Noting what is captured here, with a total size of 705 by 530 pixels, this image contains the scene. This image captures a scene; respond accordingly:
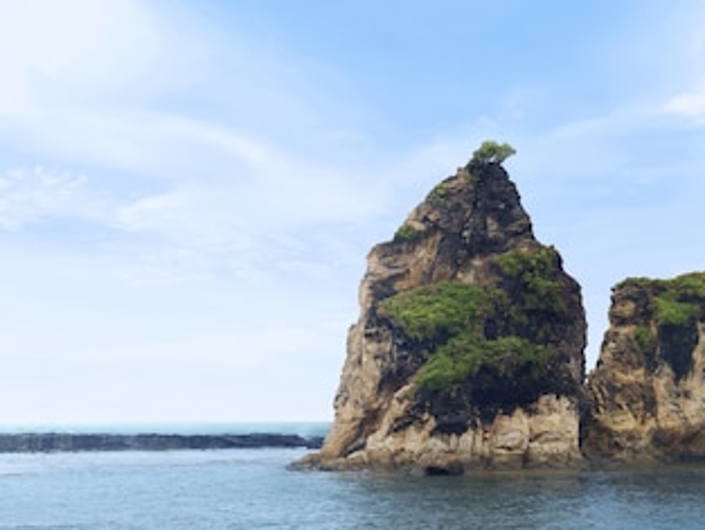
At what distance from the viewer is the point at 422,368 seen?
243 feet

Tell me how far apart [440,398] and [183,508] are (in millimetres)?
29099

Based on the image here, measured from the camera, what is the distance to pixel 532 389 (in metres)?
73.4

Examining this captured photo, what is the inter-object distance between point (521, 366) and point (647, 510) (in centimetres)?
3105

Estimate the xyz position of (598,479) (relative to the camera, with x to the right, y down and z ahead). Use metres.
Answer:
(17.09, 15.05, 63.01)

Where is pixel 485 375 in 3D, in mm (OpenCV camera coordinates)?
(10572, 8959, 72096)

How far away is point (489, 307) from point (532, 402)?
9.58m

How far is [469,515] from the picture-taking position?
3978cm

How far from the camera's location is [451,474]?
66074mm

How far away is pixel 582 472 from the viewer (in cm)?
6934

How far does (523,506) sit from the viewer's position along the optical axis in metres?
43.6

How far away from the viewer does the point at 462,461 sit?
70.1 m

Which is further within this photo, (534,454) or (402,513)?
(534,454)

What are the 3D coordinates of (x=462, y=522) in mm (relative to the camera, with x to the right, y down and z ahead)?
(4583, 10759, 37228)

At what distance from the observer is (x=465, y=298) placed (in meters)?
79.0

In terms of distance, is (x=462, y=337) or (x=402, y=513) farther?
(x=462, y=337)

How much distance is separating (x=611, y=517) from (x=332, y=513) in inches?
502

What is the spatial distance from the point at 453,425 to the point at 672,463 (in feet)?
74.6

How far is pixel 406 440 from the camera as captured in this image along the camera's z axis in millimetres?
72376

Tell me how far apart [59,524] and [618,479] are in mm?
39820

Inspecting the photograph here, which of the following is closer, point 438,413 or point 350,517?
point 350,517
